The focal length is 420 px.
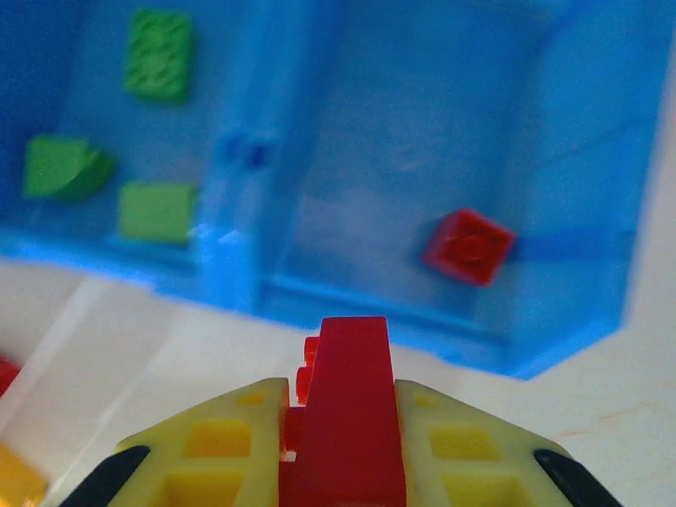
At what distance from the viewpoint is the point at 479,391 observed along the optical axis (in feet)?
0.861

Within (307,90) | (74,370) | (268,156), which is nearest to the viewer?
(268,156)

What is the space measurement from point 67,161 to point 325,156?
144mm

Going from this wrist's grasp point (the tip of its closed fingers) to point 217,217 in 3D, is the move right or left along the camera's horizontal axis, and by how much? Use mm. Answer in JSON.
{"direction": "left", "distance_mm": 44}

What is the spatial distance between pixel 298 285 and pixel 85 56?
0.194 metres

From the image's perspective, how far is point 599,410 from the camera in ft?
0.870

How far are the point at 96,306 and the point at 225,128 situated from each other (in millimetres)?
168

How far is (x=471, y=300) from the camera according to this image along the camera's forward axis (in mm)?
259

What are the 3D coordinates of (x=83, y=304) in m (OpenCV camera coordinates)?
(-0.154, 0.031, 0.252)

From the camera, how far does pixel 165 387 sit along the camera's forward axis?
253 millimetres

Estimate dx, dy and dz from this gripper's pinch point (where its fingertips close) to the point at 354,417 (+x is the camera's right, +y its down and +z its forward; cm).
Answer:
(0.2, -0.5, -2.2)

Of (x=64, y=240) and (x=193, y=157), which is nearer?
(x=64, y=240)

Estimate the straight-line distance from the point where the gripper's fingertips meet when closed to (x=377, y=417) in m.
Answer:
0.022

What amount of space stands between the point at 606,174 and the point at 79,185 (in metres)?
0.263

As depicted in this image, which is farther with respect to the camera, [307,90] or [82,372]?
[82,372]

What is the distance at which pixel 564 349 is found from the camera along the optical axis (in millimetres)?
174

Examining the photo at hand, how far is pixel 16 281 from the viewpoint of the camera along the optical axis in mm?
251

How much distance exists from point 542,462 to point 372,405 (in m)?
0.030

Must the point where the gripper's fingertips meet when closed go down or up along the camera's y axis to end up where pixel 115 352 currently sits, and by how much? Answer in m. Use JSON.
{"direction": "down", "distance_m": 0.027}

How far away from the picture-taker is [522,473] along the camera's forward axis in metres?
0.057

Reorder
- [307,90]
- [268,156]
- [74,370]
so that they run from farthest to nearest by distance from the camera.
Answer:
1. [74,370]
2. [307,90]
3. [268,156]

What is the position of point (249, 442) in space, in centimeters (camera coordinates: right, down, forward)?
(-1.5, 3.3, 7.3)

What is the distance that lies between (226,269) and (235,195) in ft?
0.112

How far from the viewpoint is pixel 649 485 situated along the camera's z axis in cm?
26.5

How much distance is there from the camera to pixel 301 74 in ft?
0.541

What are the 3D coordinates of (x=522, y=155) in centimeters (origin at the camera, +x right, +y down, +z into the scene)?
(11.4, -6.0, 25.2)

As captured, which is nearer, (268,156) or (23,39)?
(268,156)
